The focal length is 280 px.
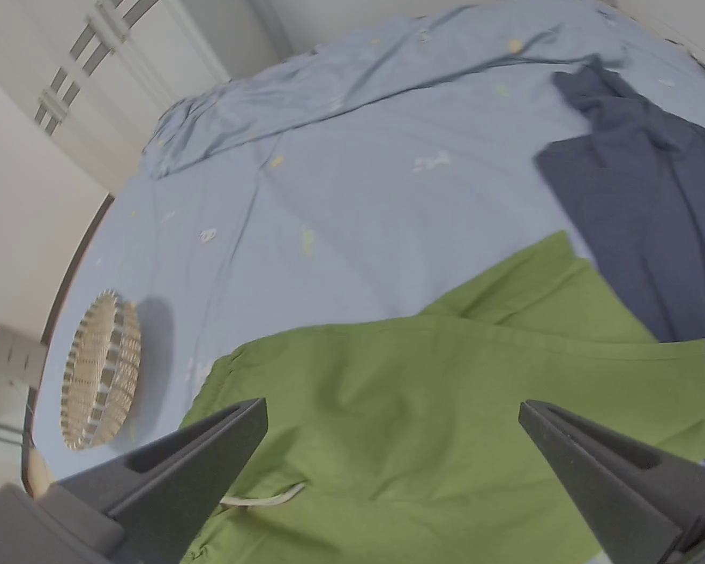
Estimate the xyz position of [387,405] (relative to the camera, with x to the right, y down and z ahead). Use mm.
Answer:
(27, 100, 215)

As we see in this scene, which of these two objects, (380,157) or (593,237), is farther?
(380,157)

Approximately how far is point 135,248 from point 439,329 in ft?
2.47

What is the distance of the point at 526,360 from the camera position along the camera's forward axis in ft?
0.67

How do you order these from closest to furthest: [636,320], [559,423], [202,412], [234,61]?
[559,423] → [636,320] → [202,412] → [234,61]

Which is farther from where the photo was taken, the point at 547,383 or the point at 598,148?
the point at 598,148

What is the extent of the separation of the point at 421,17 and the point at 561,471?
2.692 feet

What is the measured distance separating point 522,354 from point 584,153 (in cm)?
27.4

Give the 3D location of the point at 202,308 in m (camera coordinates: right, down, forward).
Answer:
(-0.228, 0.041, 0.400)

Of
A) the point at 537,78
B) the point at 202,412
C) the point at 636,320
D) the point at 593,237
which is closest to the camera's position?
the point at 636,320

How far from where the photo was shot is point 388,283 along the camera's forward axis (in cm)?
29.8

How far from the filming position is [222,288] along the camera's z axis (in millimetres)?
401

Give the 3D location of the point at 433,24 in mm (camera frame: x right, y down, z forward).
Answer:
(158, -560, 443)

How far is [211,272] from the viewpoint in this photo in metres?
0.43

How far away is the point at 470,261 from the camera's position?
27.1 centimetres

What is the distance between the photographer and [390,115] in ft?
1.44

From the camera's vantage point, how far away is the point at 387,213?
341 mm

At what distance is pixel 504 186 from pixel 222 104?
814mm

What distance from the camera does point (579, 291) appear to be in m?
0.20

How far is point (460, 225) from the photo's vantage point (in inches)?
11.57

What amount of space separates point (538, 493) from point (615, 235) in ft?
0.84

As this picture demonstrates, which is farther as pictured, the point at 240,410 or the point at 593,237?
the point at 593,237

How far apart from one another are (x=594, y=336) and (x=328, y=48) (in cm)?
83.9
